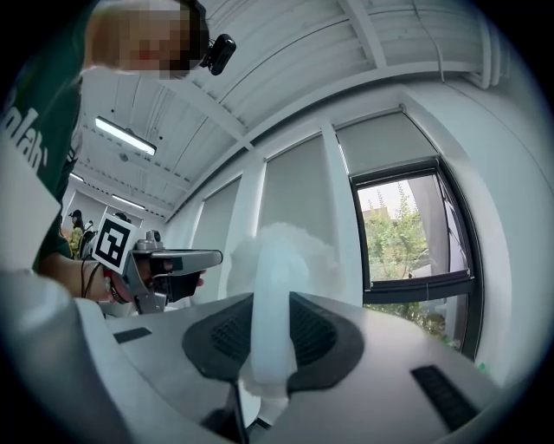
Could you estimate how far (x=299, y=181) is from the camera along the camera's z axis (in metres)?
1.151

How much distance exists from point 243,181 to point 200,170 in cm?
140.9

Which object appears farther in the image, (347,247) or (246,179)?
(246,179)

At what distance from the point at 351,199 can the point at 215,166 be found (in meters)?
2.038

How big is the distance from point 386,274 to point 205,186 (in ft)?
9.635

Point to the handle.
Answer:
(269, 335)

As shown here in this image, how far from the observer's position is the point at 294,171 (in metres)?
1.232

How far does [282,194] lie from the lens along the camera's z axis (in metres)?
1.222

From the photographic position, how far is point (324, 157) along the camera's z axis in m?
1.067

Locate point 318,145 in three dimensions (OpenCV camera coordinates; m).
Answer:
(0.414, -0.791, 1.157)

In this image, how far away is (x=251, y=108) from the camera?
124.3 cm

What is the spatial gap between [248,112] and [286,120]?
47.3 centimetres

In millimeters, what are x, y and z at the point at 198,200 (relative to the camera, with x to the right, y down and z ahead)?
(-1692, -521, 2563)

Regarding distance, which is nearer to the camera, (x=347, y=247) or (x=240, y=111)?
(x=347, y=247)

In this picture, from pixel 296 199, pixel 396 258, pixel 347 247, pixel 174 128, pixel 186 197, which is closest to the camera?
pixel 347 247

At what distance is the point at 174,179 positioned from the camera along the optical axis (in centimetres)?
228.9

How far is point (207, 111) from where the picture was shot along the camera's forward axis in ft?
3.542

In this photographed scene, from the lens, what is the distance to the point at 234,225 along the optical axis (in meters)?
1.260
